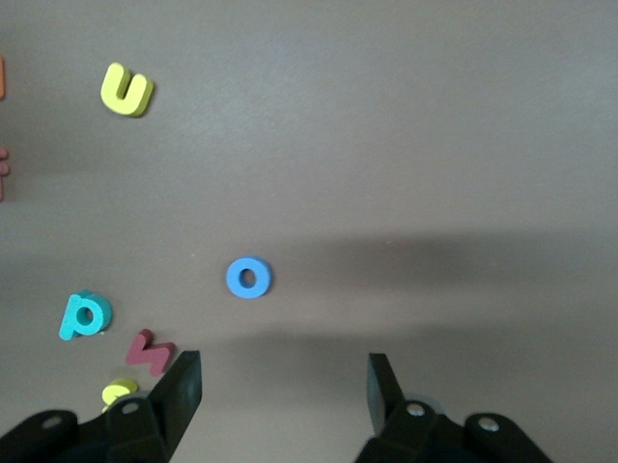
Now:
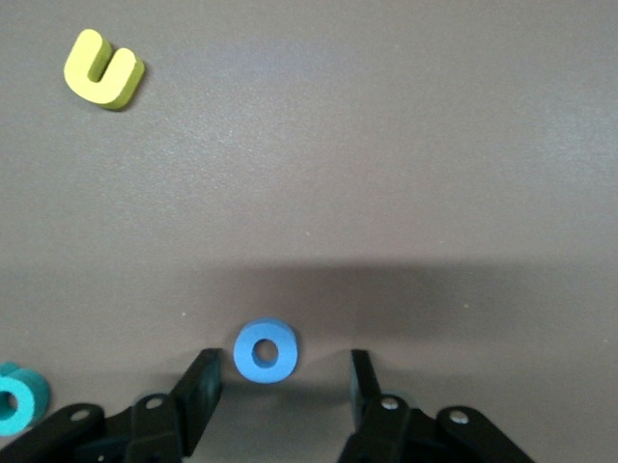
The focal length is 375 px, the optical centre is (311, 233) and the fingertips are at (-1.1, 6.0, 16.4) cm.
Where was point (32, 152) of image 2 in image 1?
[84, 150]
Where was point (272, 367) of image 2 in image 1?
[252, 287]
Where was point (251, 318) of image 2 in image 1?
[238, 256]
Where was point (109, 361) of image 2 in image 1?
[147, 288]
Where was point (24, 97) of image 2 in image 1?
[76, 113]
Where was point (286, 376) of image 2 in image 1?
[262, 294]
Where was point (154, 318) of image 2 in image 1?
[173, 259]
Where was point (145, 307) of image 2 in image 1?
[167, 251]
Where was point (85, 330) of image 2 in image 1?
[129, 268]
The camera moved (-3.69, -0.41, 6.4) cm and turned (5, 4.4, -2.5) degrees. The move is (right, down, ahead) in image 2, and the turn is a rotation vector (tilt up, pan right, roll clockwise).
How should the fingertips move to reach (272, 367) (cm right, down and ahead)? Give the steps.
Match in image 1: (252, 287)
Lens distortion: small
Corrected for the turn = (252, 287) rotated by (-5, -4.4, 2.5) degrees = (218, 319)
Parallax in x = 218 - 272 = -54 px
Pixels from centre = 218 - 311 = -93 px
Depth = (focal length * move right - pixels from centre * move ahead) / parallax = (375 * (-3.69) - (-93) * 6.4) / (-54) = (-1383.75 - (-595.2)) / (-54) = -788.55 / (-54) = 14.6 cm
Right of the camera = (x - centre x) * depth / focal length = (272 - 311) * 14.6 / 375 = -1.5 cm
Down from the camera = (y - centre y) * depth / focal length = (367 - 233) * 14.6 / 375 = 5.2 cm
Offset = (right, down, depth) - fingertips = (-1.5, 5.2, 14.6) - (-1.1, 6.0, 16.4) = (-0.4, -0.8, -1.8) cm
Would closing now pinch that exact spot? yes
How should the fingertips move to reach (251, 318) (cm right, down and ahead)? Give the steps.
Match in image 1: (238, 256)
Lens distortion: small
Corrected for the turn = (238, 256) rotated by (-5, -4.4, 2.5) degrees = (205, 286)
Parallax in x = 205 - 251 = -46 px
Pixels from centre = 205 - 311 = -106 px
Depth = (focal length * move right - pixels from centre * move ahead) / parallax = (375 * (-3.69) - (-106) * 6.4) / (-46) = (-1383.75 - (-678.4)) / (-46) = -705.35 / (-46) = 15.3 cm
Right of the camera = (x - centre x) * depth / focal length = (251 - 311) * 15.3 / 375 = -2.4 cm
Down from the camera = (y - centre y) * depth / focal length = (318 - 233) * 15.3 / 375 = 3.5 cm
Offset = (right, down, depth) - fingertips = (-2.4, 3.5, 15.3) - (-1.1, 6.0, 16.4) = (-1.3, -2.5, -1.1) cm
Would closing now pinch that exact spot? no
